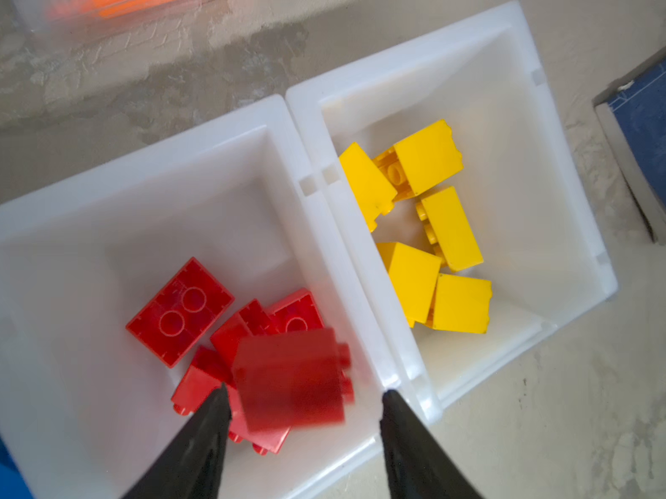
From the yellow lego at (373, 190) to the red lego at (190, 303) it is 117mm.
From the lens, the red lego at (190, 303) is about 154mm away.
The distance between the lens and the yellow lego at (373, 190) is 163mm.
